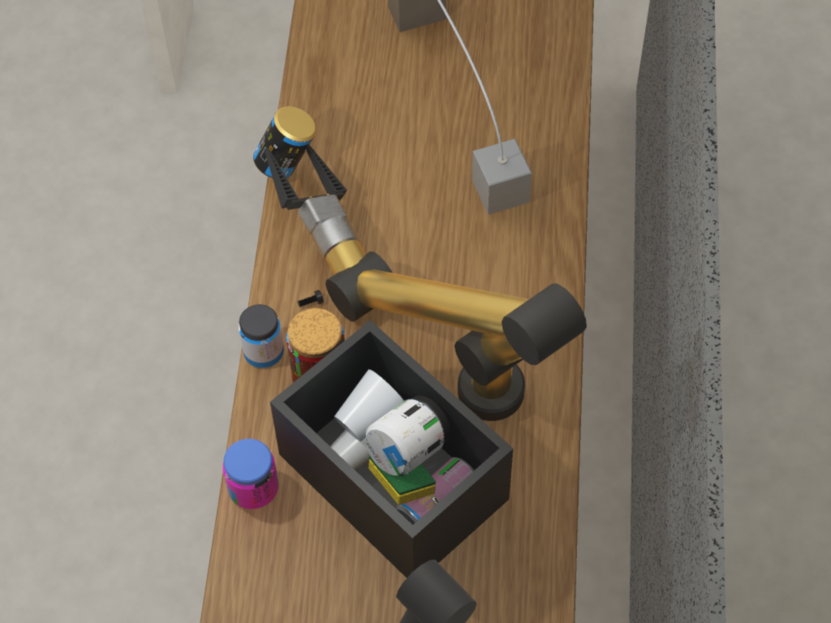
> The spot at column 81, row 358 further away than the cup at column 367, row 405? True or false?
True.
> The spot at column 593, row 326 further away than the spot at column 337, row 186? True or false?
True.
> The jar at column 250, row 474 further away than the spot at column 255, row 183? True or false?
False.
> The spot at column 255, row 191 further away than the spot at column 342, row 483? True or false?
True.
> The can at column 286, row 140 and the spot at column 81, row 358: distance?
1.08 m.
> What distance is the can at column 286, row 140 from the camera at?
2.79 m.
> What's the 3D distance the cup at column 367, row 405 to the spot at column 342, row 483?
0.13 m.
